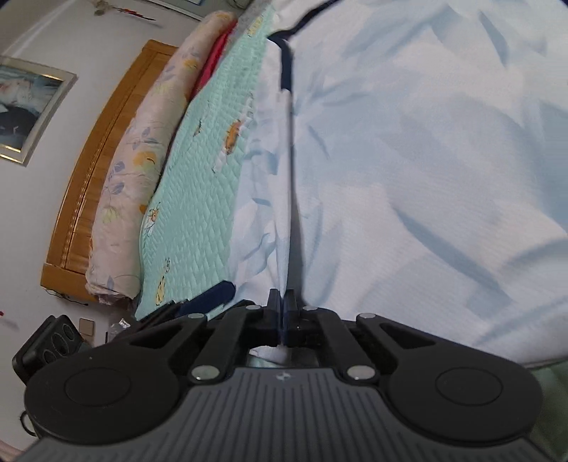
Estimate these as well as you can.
Distance of the spot at pixel (396, 402) from the lens (centimeters)? Leave out the unit.
Answer: 5.0
Compare the depth of the spot at pixel (97, 298) and the spot at pixel (351, 267). Which is farther?
Answer: spot at pixel (97, 298)
Find the distance between the spot at pixel (396, 402) and the spot at pixel (351, 267). Measure in centimeters. Leave out the unit.
Answer: 10.0
Could you tell me how far apart the spot at pixel (436, 119) and the spot at pixel (97, 298) really are (centimeters)? Leave out the unit.
Answer: 107.4
Tell me the distance between the camera and the spot at pixel (408, 308). Measure in centimeters. Leave out the unit.
Answer: 11.9
Which is the closer of the two, the spot at pixel (436, 119) or the spot at pixel (72, 175)?
Answer: spot at pixel (436, 119)
What's the camera depth reading for the spot at pixel (430, 57) (centimeters)? Leave out the unit.
Answer: 13.7
